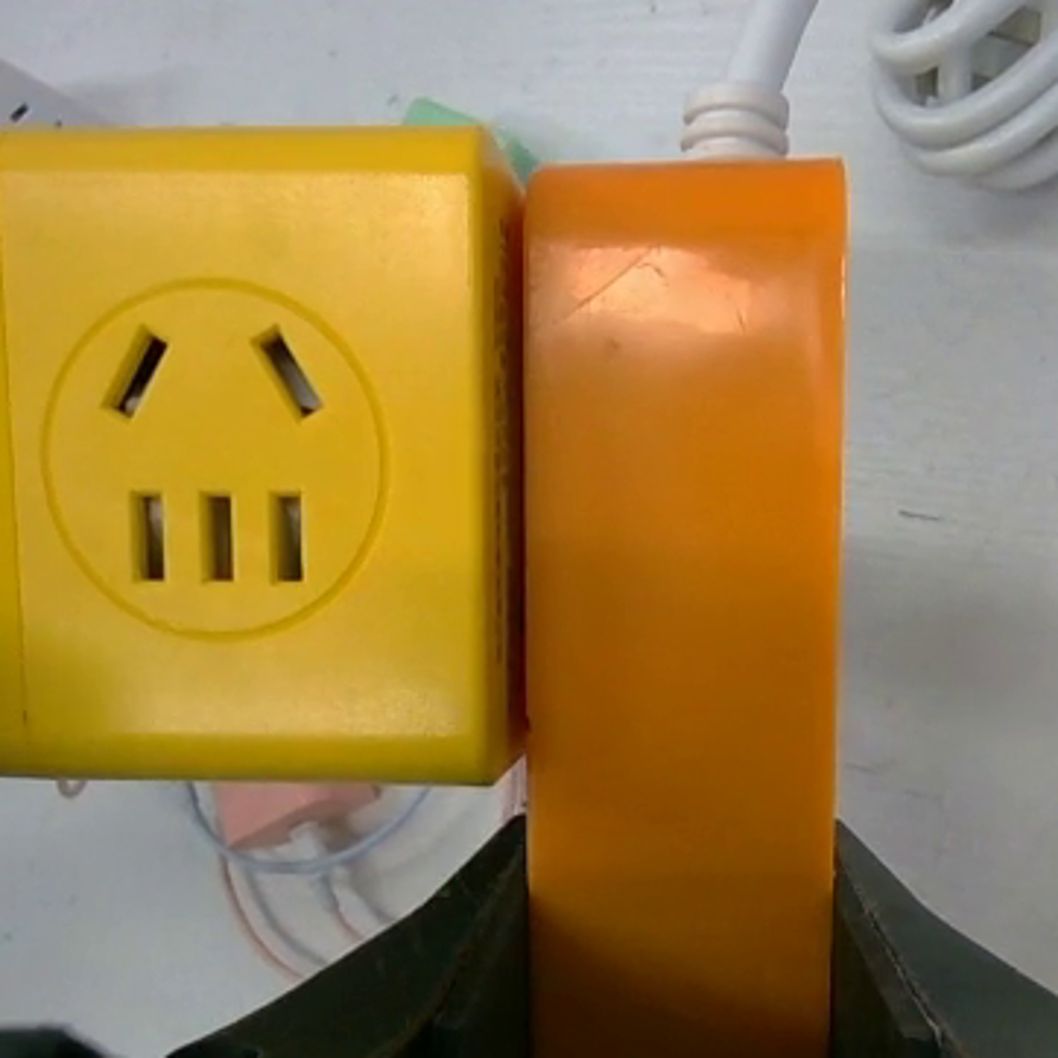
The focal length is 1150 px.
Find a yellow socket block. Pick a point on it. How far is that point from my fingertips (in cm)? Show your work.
Where the fingertips would meet: at (681, 843), depth ≈ 14.9 cm
Yellow socket block: at (179, 381), depth ≈ 9.7 cm
Forward = object depth - fingertip depth = 9.7 - 14.9 = -5.2 cm
Right of the fingertips ≈ -4.2 cm
Down from the fingertips ≈ -4.5 cm
Straight-line distance = √(forward² + right² + down²) = √((-5.2)² + (-4.2)² + (-4.5)²) = 8.1 cm
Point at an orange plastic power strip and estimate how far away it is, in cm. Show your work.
Pixel: (685, 284)
Opposite edges: (530, 774), (834, 774)
Size in the image = 834 - 530 = 304 px
Actual size ≈ 2.9 cm
Depth = focal length · actual size / size in the image = 1150 · 2.9 / 304 = 11.0 cm
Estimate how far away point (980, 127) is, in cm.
24.7
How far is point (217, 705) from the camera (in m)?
0.101
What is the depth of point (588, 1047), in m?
0.115
